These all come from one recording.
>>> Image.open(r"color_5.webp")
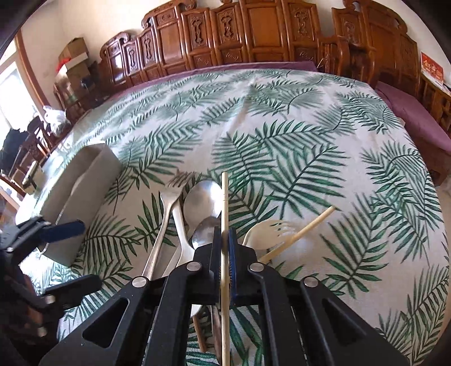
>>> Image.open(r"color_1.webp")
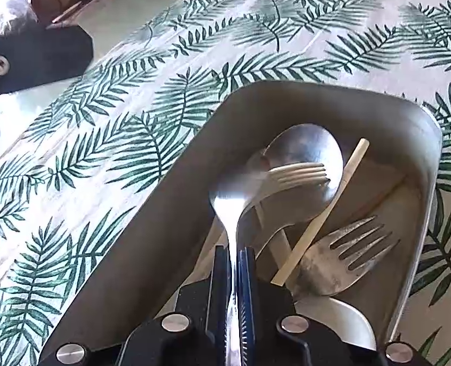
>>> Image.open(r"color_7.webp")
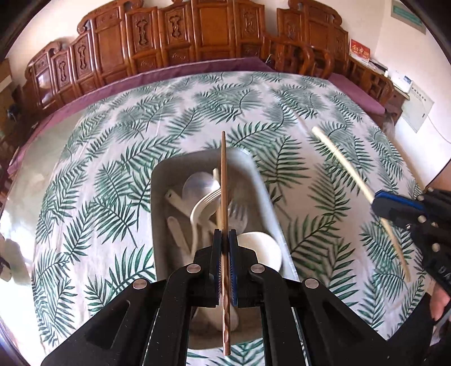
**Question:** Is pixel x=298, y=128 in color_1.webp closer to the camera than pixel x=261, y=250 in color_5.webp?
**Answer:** no

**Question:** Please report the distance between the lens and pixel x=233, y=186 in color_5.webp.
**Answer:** approximately 18.9cm

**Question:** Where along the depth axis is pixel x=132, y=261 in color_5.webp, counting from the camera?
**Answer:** approximately 15.7cm

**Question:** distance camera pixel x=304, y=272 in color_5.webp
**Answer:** approximately 12.2cm

